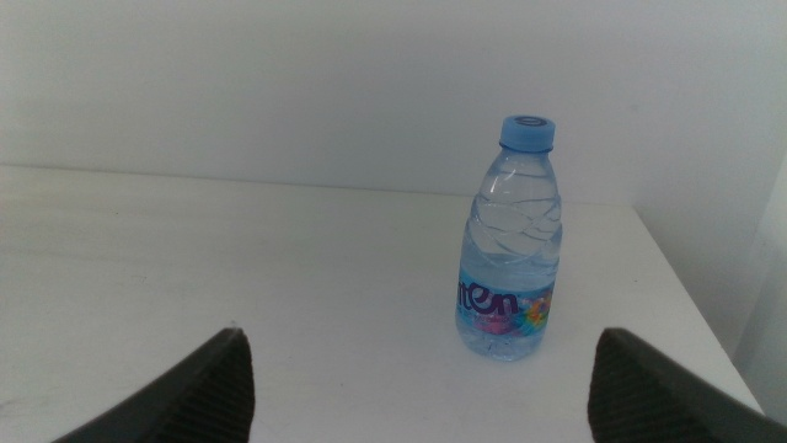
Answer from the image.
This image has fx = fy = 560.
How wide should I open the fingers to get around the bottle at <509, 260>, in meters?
Best guess: 0.061 m.
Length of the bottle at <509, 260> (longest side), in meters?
Around 0.164 m, longest side.
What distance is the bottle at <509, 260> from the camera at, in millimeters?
Looks like 352 mm.
